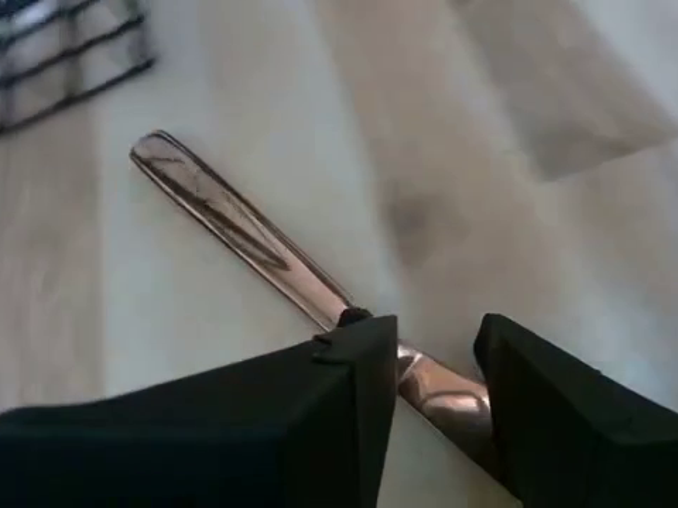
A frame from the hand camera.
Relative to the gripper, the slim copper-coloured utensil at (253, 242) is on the left.
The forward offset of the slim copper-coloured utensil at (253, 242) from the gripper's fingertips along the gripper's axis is 0.8 inches.
